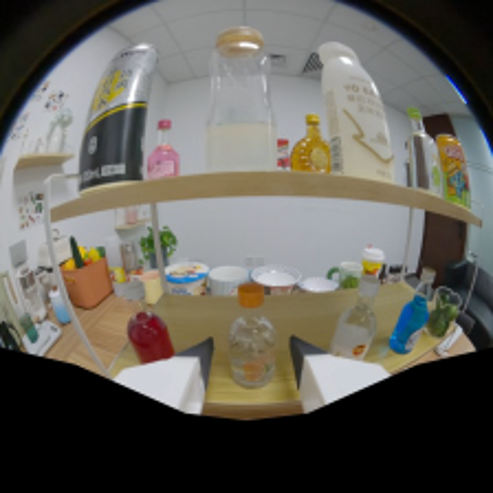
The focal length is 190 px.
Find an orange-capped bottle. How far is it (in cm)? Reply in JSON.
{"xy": [252, 337], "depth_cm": 12.1}
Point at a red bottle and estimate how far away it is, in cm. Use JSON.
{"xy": [150, 337], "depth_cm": 12.9}
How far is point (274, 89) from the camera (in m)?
1.55
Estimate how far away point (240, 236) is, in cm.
197.3
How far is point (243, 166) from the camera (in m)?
0.10
